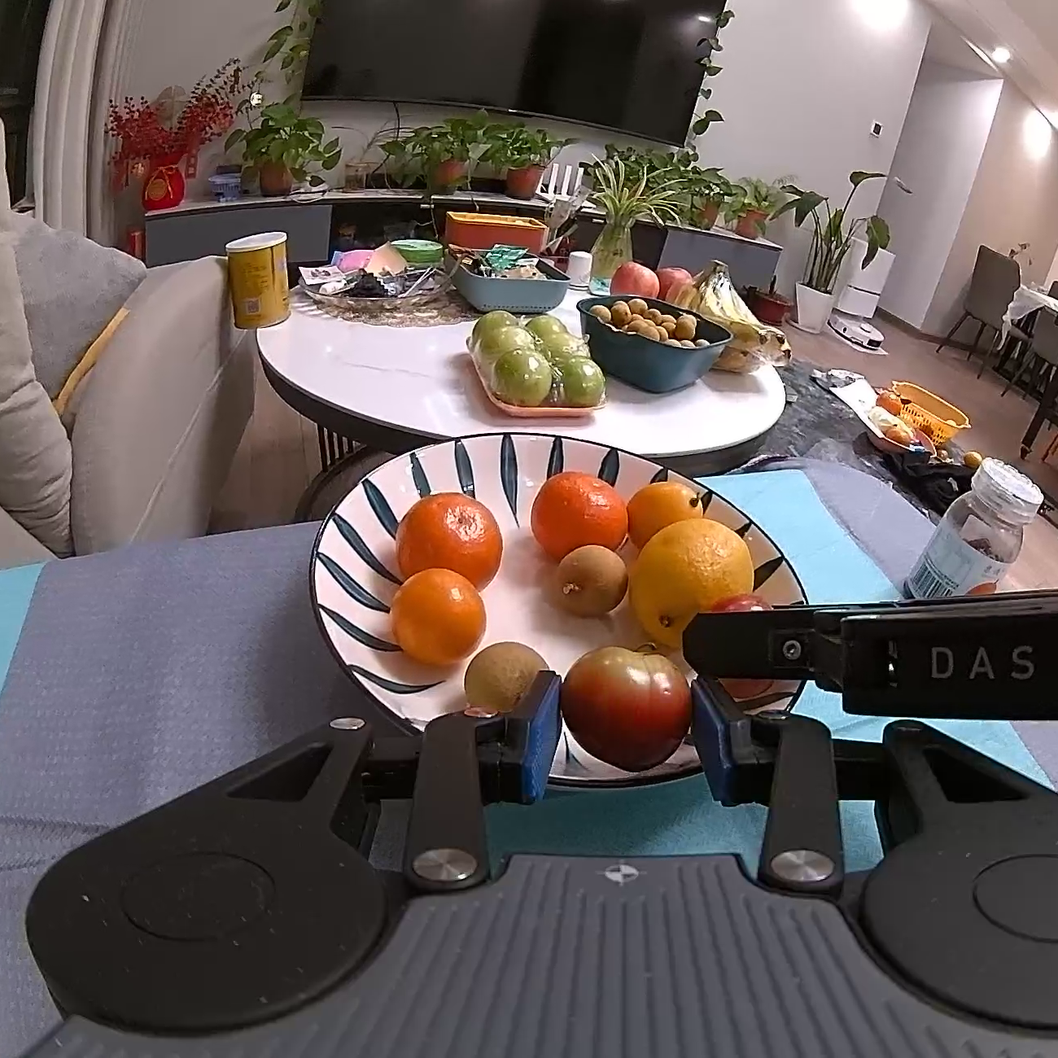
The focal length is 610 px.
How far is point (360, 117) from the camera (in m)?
1.671
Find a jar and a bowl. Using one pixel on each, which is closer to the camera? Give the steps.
Jar: pixel (976, 541), depth ≈ 27.4 cm
Bowl: pixel (641, 361), depth ≈ 69.5 cm
Compare the depths: 27.4 < 69.5
Closer: jar
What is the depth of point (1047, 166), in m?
3.416
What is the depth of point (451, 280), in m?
0.856
